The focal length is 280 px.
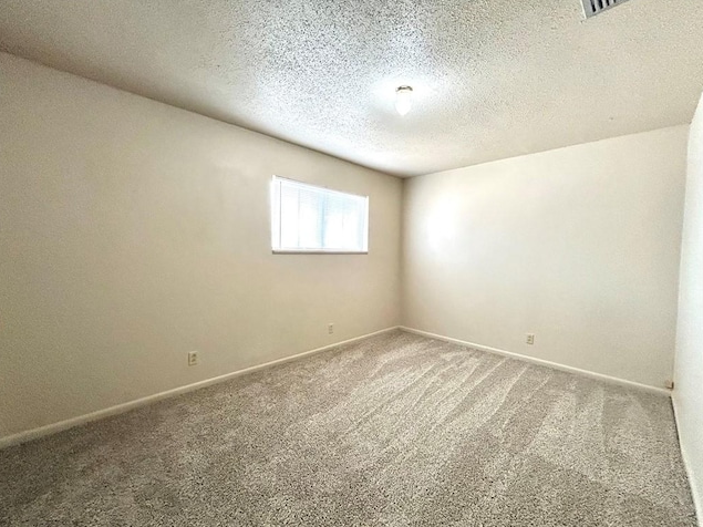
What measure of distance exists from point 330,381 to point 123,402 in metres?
1.59

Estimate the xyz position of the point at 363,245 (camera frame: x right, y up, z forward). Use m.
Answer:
(0.17, 0.25, 3.92)

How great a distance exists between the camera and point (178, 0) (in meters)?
1.27

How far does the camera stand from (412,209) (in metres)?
4.29

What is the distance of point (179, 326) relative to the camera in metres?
2.34

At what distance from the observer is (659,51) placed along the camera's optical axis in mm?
1518

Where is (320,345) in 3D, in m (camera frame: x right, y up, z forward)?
(-0.37, -1.00, 3.40)

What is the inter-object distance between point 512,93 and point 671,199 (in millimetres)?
1790

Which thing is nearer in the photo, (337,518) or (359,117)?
(337,518)

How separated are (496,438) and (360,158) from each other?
10.0ft

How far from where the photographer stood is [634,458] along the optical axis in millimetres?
1681

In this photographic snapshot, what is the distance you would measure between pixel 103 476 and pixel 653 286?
4.22 m

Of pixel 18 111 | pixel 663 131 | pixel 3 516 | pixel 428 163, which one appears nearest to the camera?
pixel 3 516

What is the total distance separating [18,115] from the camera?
167 centimetres

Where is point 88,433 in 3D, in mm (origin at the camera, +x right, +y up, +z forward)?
(-1707, -1102, 1820)

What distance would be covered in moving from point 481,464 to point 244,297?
2.25 m

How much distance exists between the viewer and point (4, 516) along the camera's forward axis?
1241 millimetres

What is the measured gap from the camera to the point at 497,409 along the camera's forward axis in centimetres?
220

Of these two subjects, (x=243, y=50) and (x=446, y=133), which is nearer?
(x=243, y=50)

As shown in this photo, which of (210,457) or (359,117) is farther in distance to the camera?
(359,117)

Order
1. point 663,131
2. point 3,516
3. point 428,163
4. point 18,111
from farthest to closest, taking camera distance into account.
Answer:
point 428,163 → point 663,131 → point 18,111 → point 3,516

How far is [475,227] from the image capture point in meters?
3.61

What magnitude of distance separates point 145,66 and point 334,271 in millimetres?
2457
